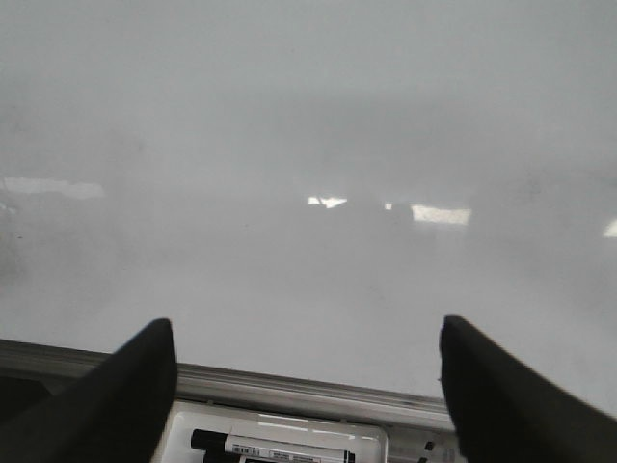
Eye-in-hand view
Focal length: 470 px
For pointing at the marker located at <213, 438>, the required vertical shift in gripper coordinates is down.
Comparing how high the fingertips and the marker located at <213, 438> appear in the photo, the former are higher.
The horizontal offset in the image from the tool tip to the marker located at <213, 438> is 8.5 cm to the left.
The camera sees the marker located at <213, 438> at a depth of 42.4 cm.
